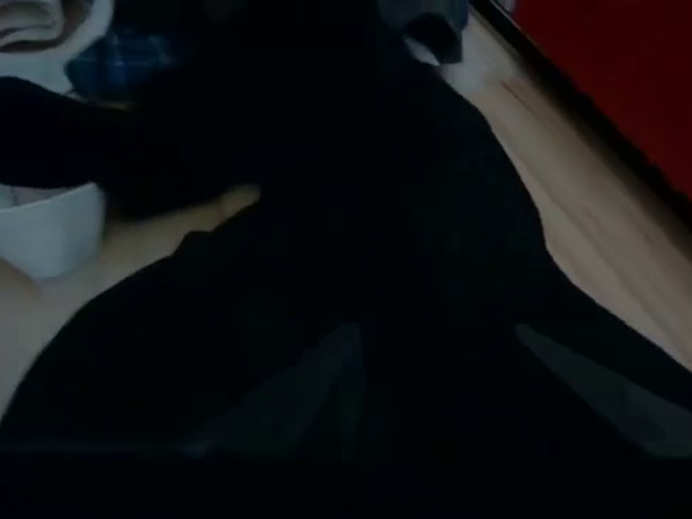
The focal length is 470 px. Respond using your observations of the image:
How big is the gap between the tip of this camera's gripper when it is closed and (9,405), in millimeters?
191

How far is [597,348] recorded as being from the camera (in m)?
0.256

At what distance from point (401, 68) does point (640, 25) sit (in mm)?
203

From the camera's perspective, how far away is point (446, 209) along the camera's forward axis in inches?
12.09

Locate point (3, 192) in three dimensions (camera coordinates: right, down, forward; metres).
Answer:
(-0.168, -0.033, 0.246)

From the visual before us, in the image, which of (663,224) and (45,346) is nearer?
(45,346)

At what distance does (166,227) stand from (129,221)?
0.78 inches

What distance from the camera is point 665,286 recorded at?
34.6 cm

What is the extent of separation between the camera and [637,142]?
381mm

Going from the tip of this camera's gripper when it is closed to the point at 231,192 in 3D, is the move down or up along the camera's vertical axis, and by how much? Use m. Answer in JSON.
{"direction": "up", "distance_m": 0.060}

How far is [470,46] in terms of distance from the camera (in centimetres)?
49.9

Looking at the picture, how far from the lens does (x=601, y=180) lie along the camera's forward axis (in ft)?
1.344

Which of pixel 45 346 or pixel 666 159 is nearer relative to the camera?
pixel 45 346

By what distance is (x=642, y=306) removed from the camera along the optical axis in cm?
32.6

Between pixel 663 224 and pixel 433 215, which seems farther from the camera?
pixel 663 224

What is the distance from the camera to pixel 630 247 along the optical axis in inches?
14.30

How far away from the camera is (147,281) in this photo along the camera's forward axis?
245 mm

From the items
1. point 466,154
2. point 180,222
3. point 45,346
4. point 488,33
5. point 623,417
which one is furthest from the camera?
point 488,33

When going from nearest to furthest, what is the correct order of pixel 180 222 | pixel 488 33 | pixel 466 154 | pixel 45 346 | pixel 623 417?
pixel 623 417, pixel 45 346, pixel 180 222, pixel 466 154, pixel 488 33

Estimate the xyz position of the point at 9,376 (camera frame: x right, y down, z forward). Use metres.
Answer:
(-0.142, 0.050, 0.212)

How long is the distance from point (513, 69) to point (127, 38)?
37.7 centimetres

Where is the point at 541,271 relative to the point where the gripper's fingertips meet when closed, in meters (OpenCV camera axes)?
(0.106, -0.011, 0.185)

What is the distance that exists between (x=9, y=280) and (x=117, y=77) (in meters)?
0.142

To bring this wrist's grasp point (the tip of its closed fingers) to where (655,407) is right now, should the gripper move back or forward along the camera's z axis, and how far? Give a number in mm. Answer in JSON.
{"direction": "back", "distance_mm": 45}

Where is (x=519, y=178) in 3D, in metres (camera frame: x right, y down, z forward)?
(0.140, -0.066, 0.363)

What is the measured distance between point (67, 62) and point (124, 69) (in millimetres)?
37
